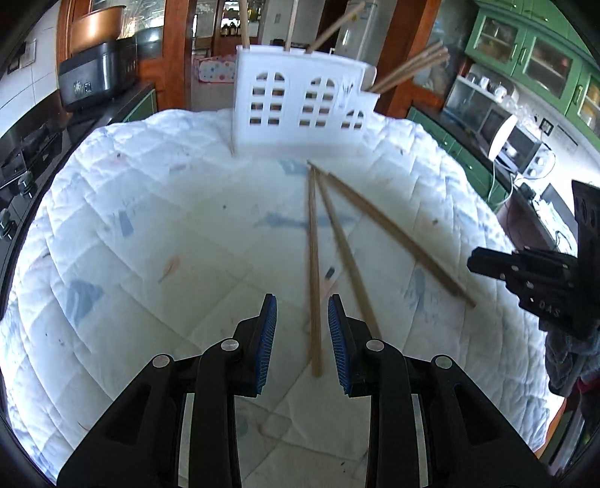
[INFO] closest between the spot at <287, 323> and the spot at <312, 92>: The spot at <287, 323>
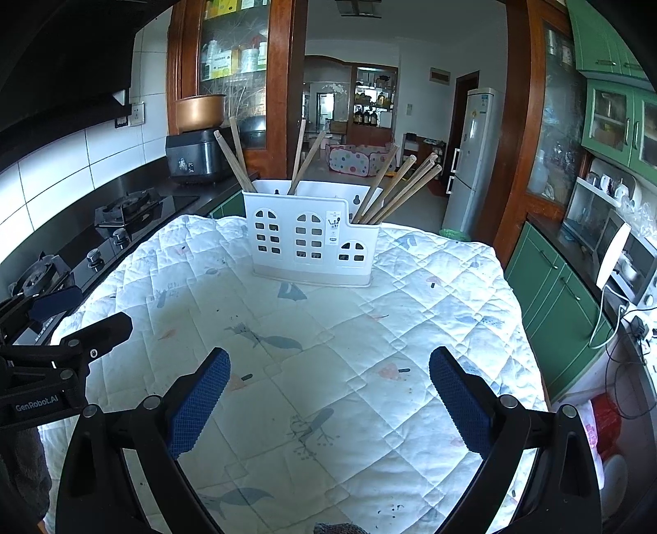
[INFO] closest between the spot at <258, 425> and the spot at <347, 266>: The spot at <258, 425>
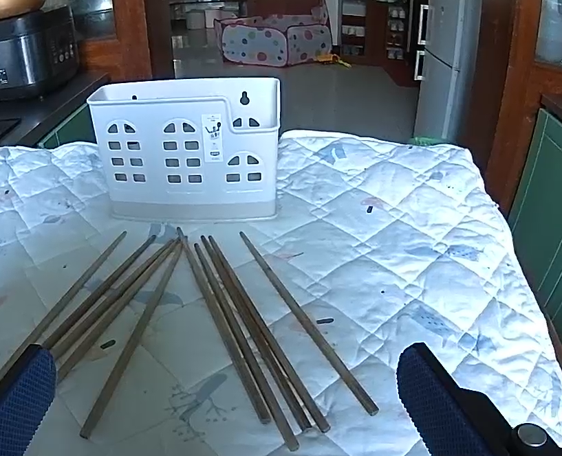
[INFO] closest between the spot at <268, 16> and the spot at <82, 121>: The spot at <82, 121>
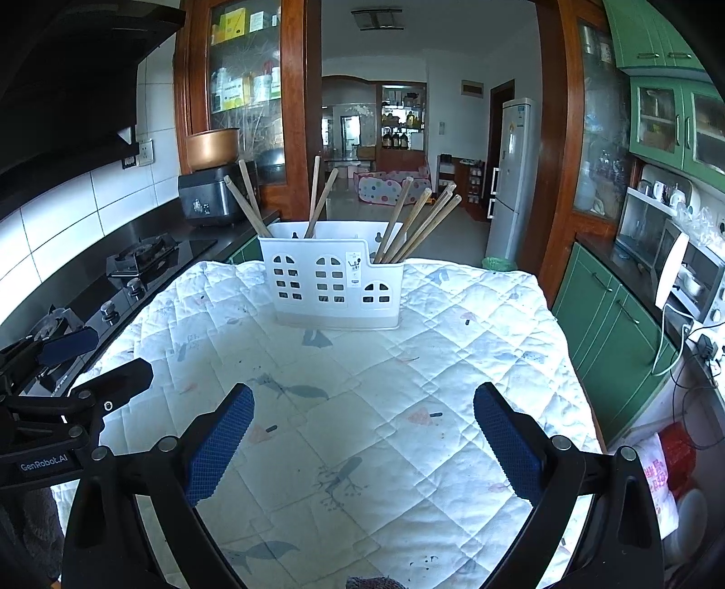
[INFO] closest between the spot at <220, 446> and the spot at <444, 263>: The spot at <220, 446>
